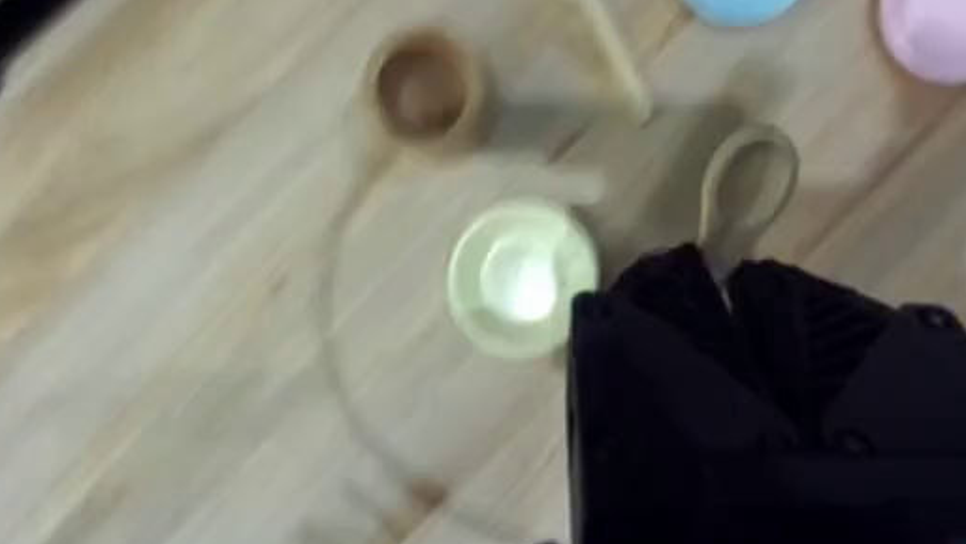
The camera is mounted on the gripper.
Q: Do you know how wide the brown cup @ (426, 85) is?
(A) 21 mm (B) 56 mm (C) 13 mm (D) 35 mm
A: B
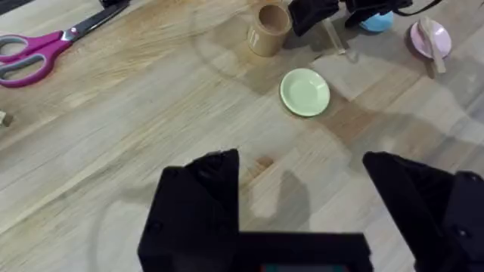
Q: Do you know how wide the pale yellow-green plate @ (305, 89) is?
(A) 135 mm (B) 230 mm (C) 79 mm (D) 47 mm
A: C
